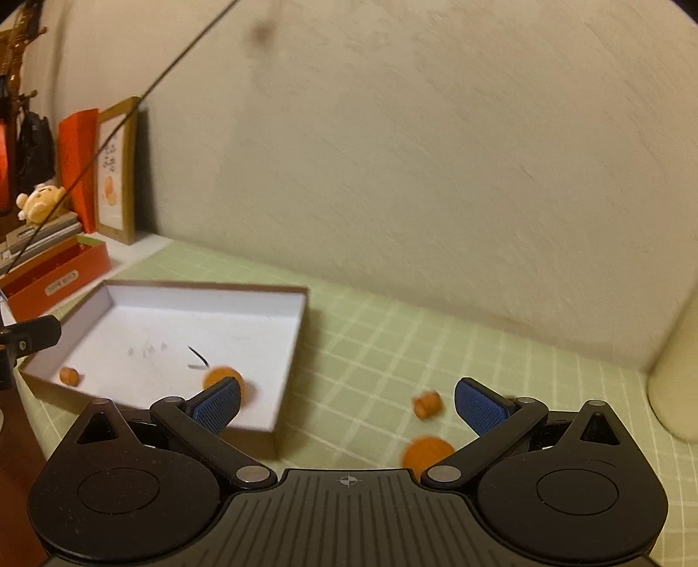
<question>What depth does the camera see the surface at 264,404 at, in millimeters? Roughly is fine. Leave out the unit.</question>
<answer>295</answer>
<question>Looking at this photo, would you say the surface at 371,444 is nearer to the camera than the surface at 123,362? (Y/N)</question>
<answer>Y</answer>
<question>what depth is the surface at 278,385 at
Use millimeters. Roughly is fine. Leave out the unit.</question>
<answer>318</answer>
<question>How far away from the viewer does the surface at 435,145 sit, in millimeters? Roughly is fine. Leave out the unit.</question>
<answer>362</answer>
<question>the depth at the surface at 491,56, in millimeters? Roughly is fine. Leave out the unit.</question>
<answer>274</answer>
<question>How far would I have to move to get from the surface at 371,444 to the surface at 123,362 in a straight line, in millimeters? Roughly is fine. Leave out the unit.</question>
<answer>299</answer>
